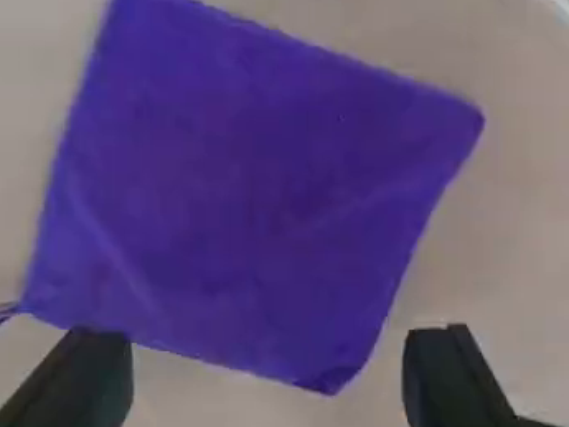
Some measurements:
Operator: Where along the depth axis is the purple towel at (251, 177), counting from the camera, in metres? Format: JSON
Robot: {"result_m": 0.486}
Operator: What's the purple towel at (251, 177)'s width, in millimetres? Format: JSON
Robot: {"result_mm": 287}
